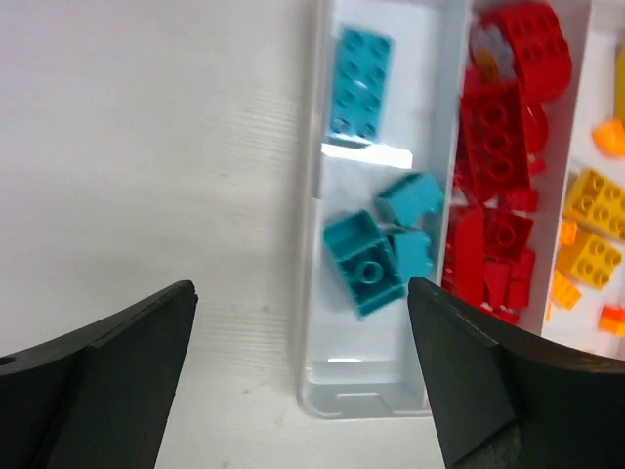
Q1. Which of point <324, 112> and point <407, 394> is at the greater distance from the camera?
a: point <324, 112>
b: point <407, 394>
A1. b

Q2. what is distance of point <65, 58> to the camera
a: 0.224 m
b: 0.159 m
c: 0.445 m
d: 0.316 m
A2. a

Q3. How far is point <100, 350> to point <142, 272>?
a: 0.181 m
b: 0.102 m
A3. a

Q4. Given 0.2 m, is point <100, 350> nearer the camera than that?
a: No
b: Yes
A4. b

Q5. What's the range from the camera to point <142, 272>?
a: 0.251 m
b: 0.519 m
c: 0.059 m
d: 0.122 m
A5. a

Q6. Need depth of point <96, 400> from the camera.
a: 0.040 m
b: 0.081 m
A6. b

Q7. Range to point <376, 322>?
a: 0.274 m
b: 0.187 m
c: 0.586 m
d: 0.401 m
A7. a

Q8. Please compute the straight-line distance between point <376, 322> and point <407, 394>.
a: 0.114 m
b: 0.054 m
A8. b

